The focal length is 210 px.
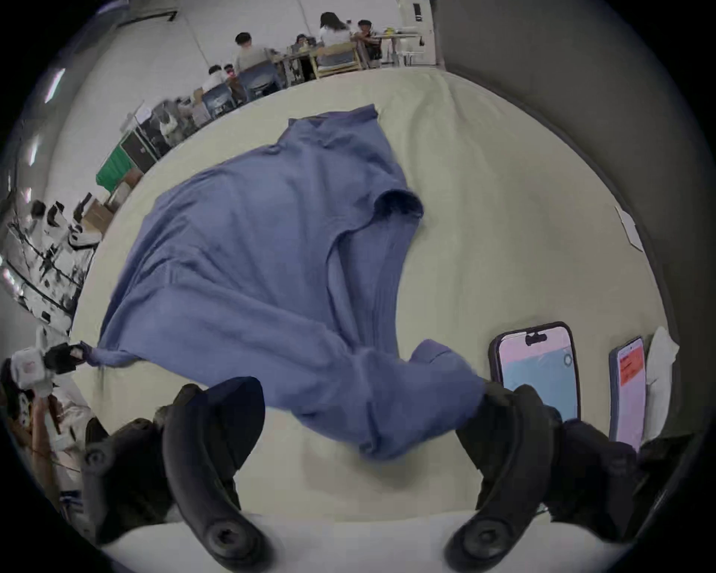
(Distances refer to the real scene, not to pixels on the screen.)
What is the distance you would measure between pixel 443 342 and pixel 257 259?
0.618 feet

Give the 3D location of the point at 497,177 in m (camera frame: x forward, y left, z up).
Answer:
(0.201, -0.170, 0.135)

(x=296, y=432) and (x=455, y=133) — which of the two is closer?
(x=296, y=432)

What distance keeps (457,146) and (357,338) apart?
290 mm

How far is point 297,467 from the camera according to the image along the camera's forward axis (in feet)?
0.377

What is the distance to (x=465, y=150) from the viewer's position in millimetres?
230

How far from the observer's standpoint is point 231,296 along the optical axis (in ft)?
0.585

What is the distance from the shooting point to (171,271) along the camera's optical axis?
8.85 inches

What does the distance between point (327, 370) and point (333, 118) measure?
1.319 feet

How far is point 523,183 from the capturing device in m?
0.191

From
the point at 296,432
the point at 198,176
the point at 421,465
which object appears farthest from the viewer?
the point at 198,176

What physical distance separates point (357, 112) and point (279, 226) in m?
0.268

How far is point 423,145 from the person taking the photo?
24.6cm

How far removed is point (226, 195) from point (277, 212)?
0.143 metres

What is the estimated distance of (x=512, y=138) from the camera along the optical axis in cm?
23.8

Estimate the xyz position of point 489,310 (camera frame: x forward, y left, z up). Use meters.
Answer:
(0.142, -0.100, -0.018)

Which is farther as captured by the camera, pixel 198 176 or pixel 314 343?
pixel 198 176

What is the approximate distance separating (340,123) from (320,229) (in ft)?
0.797

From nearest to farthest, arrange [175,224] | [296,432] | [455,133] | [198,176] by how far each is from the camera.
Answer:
1. [296,432]
2. [455,133]
3. [175,224]
4. [198,176]

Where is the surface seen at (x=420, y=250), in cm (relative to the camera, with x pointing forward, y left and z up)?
(17.4, -5.4, 3.2)

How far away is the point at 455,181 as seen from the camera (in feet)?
0.673

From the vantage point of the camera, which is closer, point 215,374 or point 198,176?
point 215,374

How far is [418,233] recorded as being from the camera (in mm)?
182
